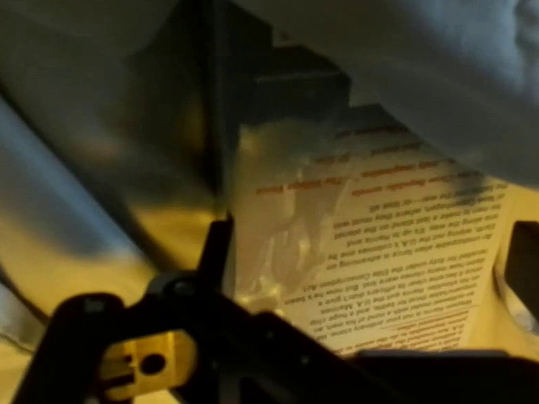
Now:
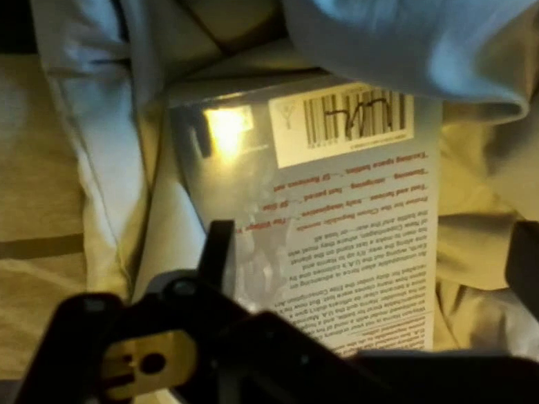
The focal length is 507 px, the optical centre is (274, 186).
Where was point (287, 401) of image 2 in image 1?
on the gripper
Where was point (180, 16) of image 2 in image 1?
out of view
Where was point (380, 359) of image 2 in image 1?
on the gripper
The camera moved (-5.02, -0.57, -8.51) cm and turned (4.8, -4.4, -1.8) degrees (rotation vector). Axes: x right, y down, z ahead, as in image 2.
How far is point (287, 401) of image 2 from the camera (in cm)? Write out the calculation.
Same point in image 1: it moves with the camera, so can't triangulate
Depth ≈ 8.0 cm
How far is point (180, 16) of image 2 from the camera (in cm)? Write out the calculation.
Same point in image 1: out of view, so can't triangulate
Depth ≈ 17.7 cm
